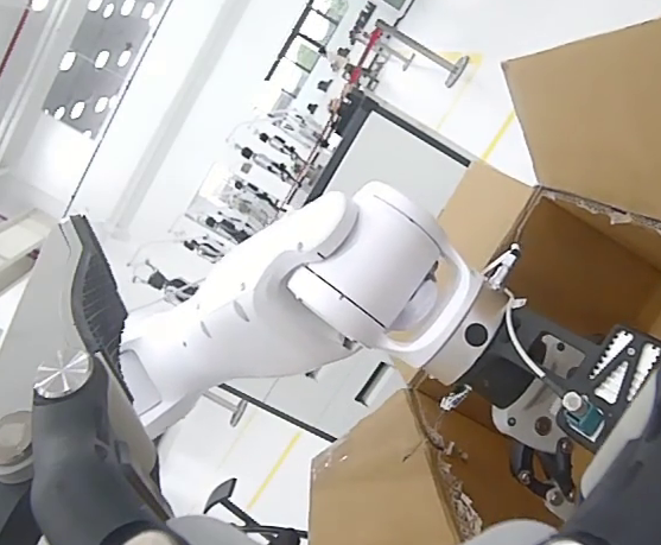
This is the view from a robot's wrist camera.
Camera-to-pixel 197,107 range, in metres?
Around 5.03 metres

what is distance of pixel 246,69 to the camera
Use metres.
Around 4.86 metres

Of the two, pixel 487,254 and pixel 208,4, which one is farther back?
Pixel 208,4

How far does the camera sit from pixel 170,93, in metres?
Around 4.98 metres

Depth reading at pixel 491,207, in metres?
Around 0.55 metres

